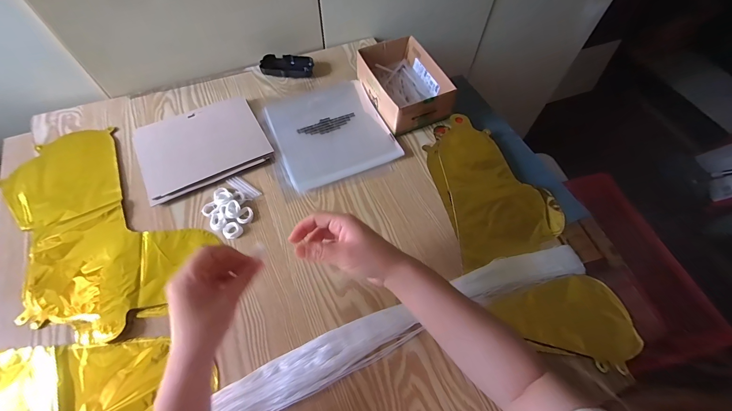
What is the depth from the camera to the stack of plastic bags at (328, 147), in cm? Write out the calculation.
Edge pixels: (278, 151), (380, 115)
Real size across the line of sight ≈ 20.6 cm
Size in the image = √((380 − 278)² + (151 − 115)²) = 108 px
Focal length ≈ 320 px
Distance = focal length × real size / size in the image = 320 × 20.6 / 108 = 61.0 cm
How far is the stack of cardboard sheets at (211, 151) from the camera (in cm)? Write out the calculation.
Edge pixels: (140, 170), (258, 121)
Real size across the line of sight ≈ 23.0 cm
Size in the image = √((258 − 140)² + (170 − 121)²) = 128 px
Distance = focal length × real size / size in the image = 320 × 23.0 / 128 = 57.5 cm
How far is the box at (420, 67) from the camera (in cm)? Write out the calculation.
Edge pixels: (378, 43), (433, 122)
Real size across the line of sight ≈ 19.1 cm
Size in the image = √((433 − 378)² + (122 − 43)²) = 96 px
Distance = focal length × real size / size in the image = 320 × 19.1 / 96 = 63.7 cm
